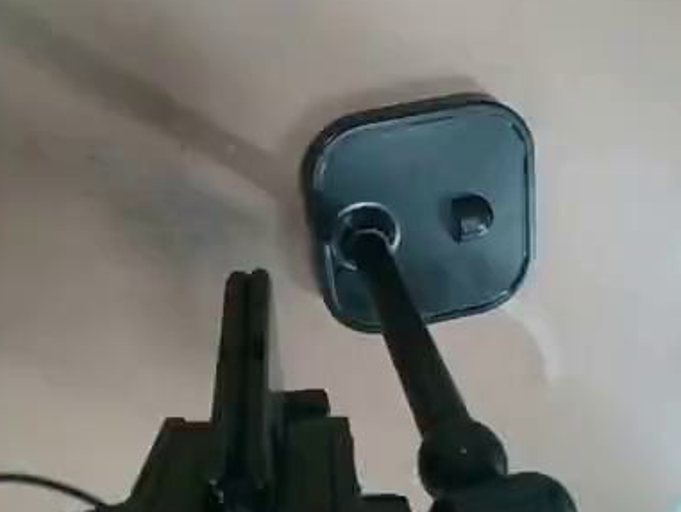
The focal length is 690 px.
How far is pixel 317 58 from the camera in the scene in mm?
331

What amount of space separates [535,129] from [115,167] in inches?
8.78

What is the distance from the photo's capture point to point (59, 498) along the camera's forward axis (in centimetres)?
43.6

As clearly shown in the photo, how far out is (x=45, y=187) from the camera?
33.1cm

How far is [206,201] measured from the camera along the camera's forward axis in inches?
14.01

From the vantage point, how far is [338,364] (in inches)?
17.06

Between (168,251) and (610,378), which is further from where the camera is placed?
(610,378)

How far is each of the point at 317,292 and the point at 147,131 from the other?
13.5cm

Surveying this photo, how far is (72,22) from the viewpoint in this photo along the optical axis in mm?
296

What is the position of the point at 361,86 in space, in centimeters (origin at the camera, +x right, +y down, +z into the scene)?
(1.0, -8.4, 34.4)

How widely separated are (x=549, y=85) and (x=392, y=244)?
0.12m

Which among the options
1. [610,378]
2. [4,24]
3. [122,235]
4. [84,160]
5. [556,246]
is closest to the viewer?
[4,24]

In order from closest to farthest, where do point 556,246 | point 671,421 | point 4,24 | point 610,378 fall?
point 4,24, point 556,246, point 610,378, point 671,421

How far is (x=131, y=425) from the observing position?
42.0 cm

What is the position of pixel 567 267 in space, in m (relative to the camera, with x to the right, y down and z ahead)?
(0.140, 0.007, 0.437)

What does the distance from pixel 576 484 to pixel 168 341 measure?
0.35 m

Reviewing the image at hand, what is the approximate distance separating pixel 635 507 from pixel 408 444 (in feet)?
0.77

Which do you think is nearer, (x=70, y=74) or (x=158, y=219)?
(x=70, y=74)

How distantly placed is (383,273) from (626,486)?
1.178ft

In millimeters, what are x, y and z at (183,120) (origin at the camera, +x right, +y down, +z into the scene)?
(-77, -66, 331)

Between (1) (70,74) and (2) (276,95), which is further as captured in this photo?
(2) (276,95)

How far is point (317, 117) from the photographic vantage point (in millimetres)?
347

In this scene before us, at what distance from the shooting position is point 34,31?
0.963ft
